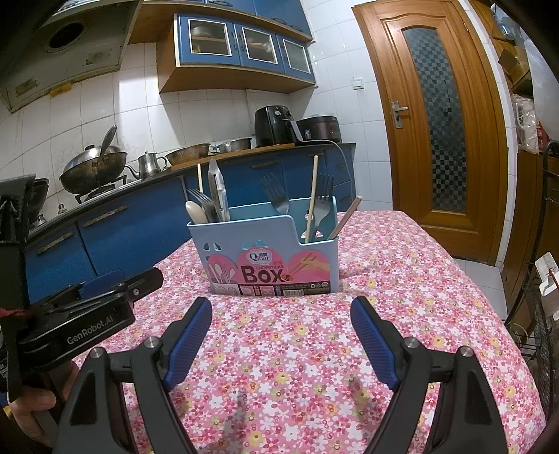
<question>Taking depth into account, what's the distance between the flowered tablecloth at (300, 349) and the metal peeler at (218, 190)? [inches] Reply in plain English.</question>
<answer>The distance separating the flowered tablecloth at (300, 349) and the metal peeler at (218, 190) is roughly 9.4 inches.</answer>
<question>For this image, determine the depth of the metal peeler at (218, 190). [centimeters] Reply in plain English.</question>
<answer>The distance from the camera to the metal peeler at (218, 190) is 30.2 centimeters.</answer>
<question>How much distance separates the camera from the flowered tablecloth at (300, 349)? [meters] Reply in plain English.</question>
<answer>In this image, the depth of the flowered tablecloth at (300, 349) is roughly 0.186 meters.</answer>
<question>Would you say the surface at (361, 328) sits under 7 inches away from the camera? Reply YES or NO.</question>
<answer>YES.</answer>
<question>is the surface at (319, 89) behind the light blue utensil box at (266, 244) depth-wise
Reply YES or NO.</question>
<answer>YES.</answer>
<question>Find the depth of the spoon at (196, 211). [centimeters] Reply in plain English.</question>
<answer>In this image, the depth of the spoon at (196, 211) is roughly 28.1 centimeters.</answer>
